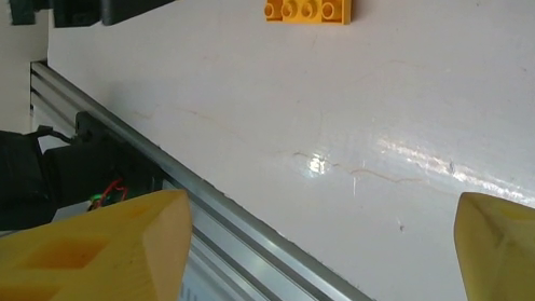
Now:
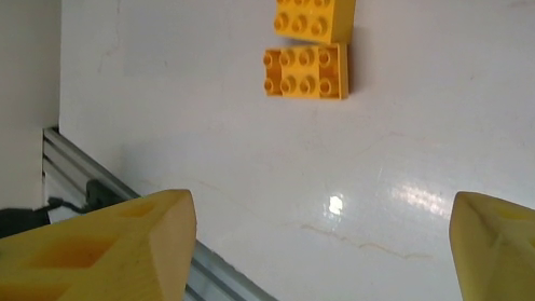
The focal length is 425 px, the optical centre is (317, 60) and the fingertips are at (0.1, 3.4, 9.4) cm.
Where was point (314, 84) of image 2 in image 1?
[317, 8]
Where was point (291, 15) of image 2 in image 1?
out of view
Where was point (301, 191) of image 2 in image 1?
[296, 119]
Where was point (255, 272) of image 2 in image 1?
[244, 198]
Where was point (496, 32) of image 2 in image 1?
out of view
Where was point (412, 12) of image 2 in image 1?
out of view
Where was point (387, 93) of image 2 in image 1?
[390, 19]
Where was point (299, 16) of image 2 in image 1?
out of view
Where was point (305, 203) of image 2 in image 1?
[299, 131]
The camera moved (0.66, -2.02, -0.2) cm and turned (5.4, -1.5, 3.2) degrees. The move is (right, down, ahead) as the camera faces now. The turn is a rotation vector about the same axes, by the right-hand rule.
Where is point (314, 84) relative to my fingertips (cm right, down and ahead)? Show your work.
Same point in image 1: (317, 8)
Lens distortion: small
Corrected for the turn = (317, 8) rotated by (-5.4, 1.5, -3.2) degrees = (326, 48)
Disparity in y = 48 - 84 = -36 px
Pixels from centre = 48 - 60 = -12 px
Depth = (focal length × move down - pixels from centre × move ahead) / disparity = (425 × (-2.02) - (-12) × (-0.2)) / (-36) = (-858.5 - 2.4) / (-36) = -860.9 / (-36) = 23.9 cm
Right of the camera = (x - centre x) × depth / focal length = (314 - 317) × 23.9 / 425 = -0.2 cm
Down from the camera = (y - centre y) × depth / focal length = (84 - 60) × 23.9 / 425 = 1.3 cm
Offset = (right, down, depth) - fingertips = (-0.2, 1.3, 23.9) - (0.1, 3.4, 9.4) = (-0.3, -2.1, 14.5) cm
Between the fingers? no
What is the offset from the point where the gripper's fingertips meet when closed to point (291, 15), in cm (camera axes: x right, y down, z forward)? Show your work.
Same point in image 1: out of view, so can't triangulate
Depth by eye ≈ 25.8 cm
Right of the camera = (x - centre x) × depth / focal length = (291 - 317) × 25.8 / 425 = -1.6 cm
Down from the camera = (y - centre y) × depth / focal length = (15 - 60) × 25.8 / 425 = -2.7 cm
Offset = (right, down, depth) - fingertips = (-1.6, -2.7, 25.8) - (0.1, 3.4, 9.4) = (-1.7, -6.1, 16.4) cm
Between the fingers? no
